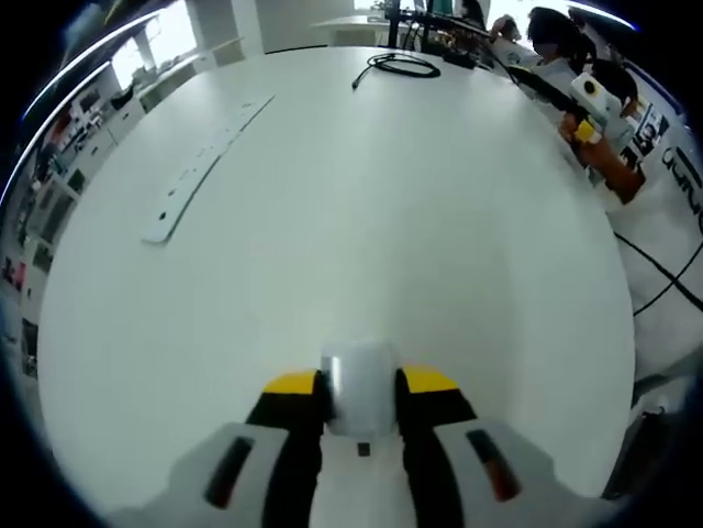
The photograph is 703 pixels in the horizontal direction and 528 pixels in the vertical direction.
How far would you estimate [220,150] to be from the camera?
0.236 meters

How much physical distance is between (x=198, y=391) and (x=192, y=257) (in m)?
0.114

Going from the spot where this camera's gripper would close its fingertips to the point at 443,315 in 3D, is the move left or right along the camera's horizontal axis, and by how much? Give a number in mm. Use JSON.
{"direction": "right", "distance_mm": 61}

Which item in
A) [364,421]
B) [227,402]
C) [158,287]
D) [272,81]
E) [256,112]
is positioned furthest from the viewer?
[272,81]

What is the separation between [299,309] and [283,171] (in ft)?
0.461

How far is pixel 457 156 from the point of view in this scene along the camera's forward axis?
22.0 centimetres

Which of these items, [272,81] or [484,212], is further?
[272,81]

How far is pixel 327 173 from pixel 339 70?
0.347 metres

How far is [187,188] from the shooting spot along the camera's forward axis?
20.8 centimetres

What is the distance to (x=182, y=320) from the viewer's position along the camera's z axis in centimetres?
14.4

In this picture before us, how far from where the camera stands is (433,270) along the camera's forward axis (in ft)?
0.530

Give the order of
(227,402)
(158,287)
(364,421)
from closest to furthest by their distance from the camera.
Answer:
1. (364,421)
2. (227,402)
3. (158,287)

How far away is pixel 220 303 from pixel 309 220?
9.6 cm

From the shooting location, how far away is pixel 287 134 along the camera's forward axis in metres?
0.240

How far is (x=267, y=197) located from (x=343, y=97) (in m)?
0.221

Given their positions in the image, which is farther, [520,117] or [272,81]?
[272,81]

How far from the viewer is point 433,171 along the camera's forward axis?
20.7 centimetres

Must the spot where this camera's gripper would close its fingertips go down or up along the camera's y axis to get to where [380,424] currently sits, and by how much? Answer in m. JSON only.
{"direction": "down", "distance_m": 0.020}

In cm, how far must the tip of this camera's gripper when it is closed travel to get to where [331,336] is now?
2.3

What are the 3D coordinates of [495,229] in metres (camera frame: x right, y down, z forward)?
(0.124, -0.030, 0.178)

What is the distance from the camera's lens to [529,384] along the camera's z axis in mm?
119

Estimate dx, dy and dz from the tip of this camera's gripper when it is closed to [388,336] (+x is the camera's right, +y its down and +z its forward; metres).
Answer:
(0.023, -0.004, 0.018)

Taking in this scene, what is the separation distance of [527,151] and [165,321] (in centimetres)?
47.8

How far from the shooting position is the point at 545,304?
0.146 meters

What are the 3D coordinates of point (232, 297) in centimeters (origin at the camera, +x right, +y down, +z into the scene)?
(-9.3, 2.5, 15.3)

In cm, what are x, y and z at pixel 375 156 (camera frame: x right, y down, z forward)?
(1.8, -10.8, 21.6)

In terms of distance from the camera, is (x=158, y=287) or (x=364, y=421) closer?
(x=364, y=421)
